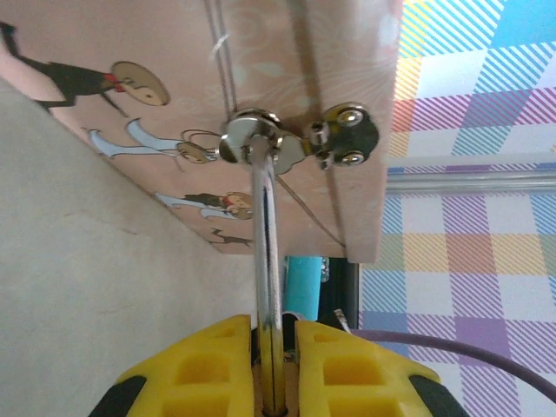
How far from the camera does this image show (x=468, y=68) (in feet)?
1.70

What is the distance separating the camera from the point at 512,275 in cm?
68.1

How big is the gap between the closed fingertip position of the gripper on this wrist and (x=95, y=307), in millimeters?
56

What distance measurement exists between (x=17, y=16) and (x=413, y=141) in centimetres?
71.5

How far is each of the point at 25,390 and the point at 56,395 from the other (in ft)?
0.03

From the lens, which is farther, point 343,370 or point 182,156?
point 182,156

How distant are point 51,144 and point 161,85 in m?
0.04

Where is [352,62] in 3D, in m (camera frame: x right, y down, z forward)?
(0.014, -0.027, 0.062)

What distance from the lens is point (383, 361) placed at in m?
0.07

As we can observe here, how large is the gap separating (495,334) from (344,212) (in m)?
0.69

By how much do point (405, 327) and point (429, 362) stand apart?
0.245 feet

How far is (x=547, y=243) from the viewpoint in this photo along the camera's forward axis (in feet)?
2.27

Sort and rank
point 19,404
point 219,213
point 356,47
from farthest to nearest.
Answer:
point 219,213 > point 19,404 > point 356,47

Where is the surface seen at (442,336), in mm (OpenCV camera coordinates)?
(331, 248, 660)

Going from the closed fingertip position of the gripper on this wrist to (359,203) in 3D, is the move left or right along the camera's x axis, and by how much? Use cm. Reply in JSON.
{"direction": "right", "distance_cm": 2.9}

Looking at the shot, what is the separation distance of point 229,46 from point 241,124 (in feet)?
0.06

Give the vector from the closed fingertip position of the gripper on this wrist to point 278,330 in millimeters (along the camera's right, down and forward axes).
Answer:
(0, -9, -20)

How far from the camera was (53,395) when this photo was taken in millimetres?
89

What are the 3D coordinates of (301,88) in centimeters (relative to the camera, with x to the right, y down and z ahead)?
(0.6, -2.5, 6.9)

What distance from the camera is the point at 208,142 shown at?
9.3 centimetres

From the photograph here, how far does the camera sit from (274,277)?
0.240 ft

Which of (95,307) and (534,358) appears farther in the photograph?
(534,358)

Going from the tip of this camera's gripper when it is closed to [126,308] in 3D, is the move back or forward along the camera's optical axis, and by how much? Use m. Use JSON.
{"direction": "forward", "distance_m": 0.024}

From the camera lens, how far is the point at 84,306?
0.324 ft

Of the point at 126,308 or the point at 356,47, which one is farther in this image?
the point at 126,308

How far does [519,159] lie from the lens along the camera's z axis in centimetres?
70.9

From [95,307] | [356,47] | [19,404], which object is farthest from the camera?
[95,307]
